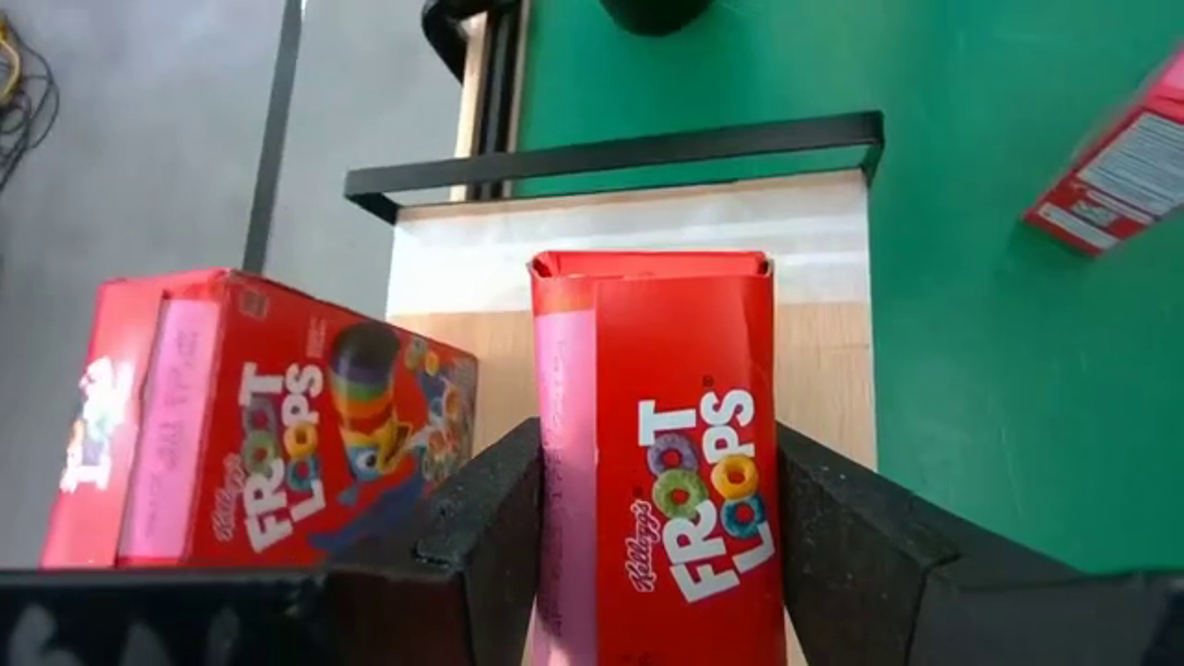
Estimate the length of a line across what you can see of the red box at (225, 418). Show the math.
Physical span: about 12.3 cm
Endpoints: (76, 418), (472, 418)
Span in pixels = 472 - 76 = 396 px
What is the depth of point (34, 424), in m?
1.699
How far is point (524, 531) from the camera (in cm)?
8.4
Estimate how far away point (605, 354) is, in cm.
8.3
